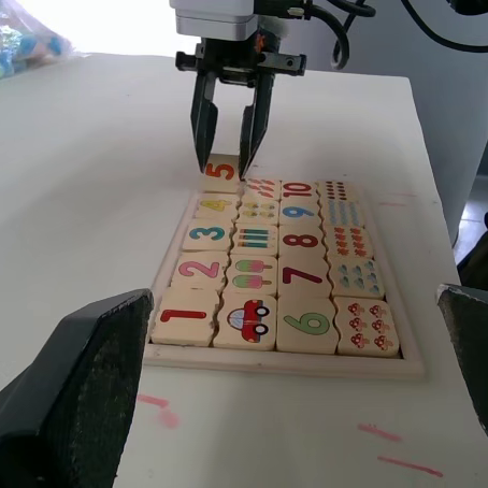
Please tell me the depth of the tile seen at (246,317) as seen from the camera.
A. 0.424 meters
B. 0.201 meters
B
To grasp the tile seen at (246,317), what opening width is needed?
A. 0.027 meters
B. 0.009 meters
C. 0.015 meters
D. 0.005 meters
A
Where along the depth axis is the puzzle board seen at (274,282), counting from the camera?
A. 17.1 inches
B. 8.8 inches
B
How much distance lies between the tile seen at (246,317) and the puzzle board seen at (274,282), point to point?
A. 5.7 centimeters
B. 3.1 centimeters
B
